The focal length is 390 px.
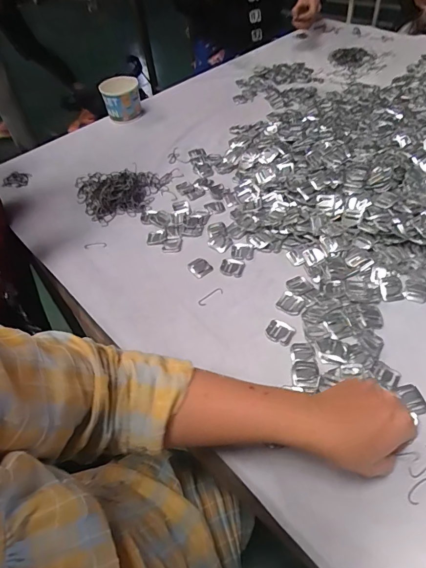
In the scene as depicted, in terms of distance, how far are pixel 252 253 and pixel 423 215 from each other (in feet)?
0.83

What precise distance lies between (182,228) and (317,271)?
240mm

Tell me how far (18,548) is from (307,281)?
459 mm

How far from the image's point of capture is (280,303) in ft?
1.80

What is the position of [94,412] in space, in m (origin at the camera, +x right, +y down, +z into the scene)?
(-0.094, 0.102, 0.311)

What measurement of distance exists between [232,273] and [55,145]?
554mm

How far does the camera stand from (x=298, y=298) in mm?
553

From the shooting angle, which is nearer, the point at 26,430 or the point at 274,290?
the point at 26,430

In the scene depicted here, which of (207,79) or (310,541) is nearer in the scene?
(310,541)

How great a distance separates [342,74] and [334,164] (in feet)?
1.70

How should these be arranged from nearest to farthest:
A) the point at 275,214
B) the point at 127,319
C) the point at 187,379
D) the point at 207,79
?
the point at 187,379 < the point at 127,319 < the point at 275,214 < the point at 207,79

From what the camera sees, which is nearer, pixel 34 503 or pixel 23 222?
pixel 34 503

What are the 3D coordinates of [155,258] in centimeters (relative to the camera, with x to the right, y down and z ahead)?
(-9.4, -4.1, 63.4)

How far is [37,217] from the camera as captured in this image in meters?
0.72

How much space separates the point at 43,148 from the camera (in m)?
0.86

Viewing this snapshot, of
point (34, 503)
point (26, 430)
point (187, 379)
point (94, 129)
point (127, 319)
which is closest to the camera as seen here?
point (34, 503)

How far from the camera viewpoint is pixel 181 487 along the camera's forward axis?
464mm

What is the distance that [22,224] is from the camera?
2.295 ft

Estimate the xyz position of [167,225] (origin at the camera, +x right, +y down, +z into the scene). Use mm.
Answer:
(-80, -102, 685)

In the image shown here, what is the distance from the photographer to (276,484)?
15.47 inches

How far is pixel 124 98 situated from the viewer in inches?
34.95

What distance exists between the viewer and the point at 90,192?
755mm

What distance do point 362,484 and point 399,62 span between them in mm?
1035
